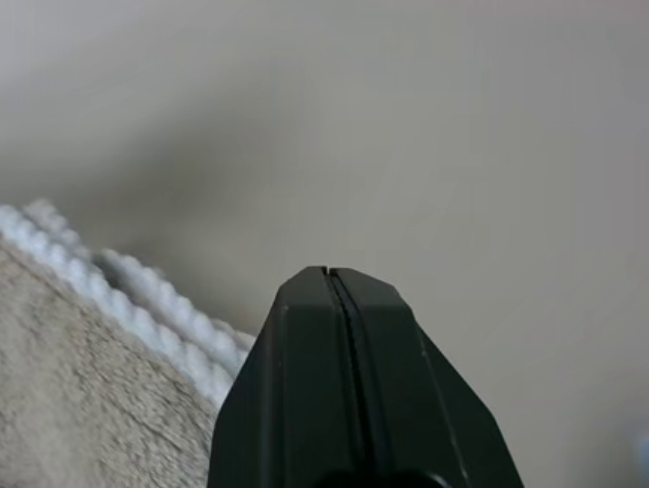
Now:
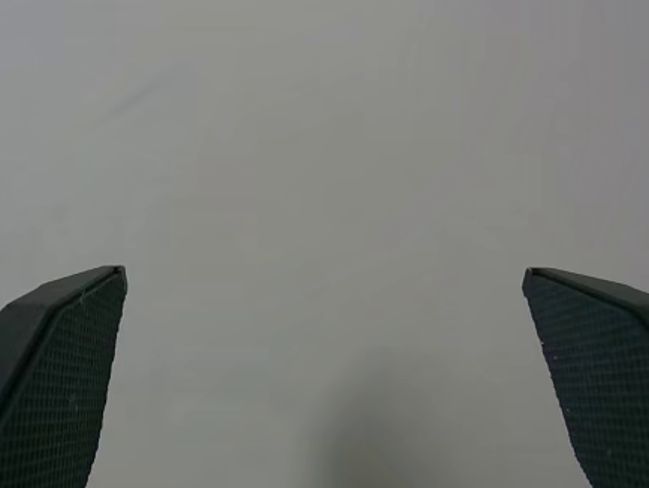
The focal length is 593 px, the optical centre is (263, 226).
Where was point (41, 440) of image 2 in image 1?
on the gripper
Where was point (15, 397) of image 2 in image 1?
on the gripper
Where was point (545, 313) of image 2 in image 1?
on the gripper
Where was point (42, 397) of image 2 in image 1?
on the gripper
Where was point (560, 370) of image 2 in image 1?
on the gripper
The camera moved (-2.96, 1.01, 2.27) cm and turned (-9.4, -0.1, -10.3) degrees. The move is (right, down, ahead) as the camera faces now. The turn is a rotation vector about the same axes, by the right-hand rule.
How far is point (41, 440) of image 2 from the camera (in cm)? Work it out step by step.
In image 1: it moves with the camera, so can't triangulate
Depth ≈ 6.7 cm
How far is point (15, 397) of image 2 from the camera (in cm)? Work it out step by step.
In image 1: it moves with the camera, so can't triangulate
Depth ≈ 6.2 cm
